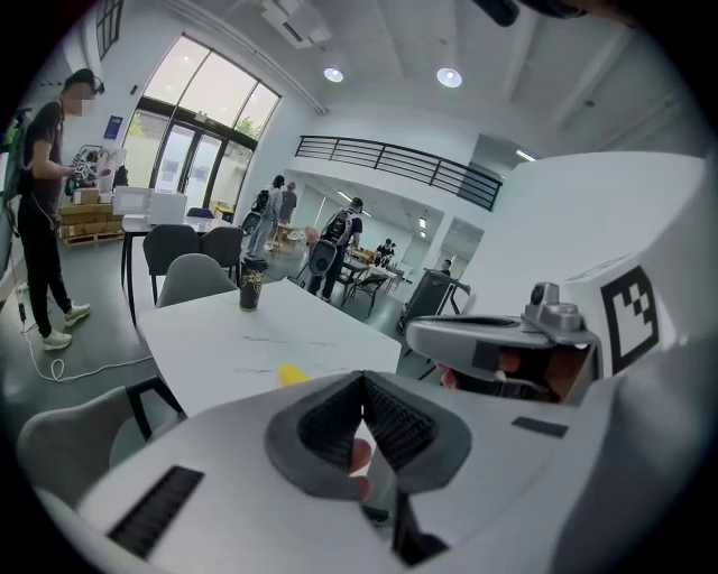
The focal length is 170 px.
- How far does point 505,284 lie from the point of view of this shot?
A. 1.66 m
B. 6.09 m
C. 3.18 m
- A
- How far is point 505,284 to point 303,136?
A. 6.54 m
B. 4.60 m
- A
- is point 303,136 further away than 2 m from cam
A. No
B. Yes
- B
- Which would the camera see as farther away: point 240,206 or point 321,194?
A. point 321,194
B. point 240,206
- A
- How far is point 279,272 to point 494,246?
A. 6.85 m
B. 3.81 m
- B
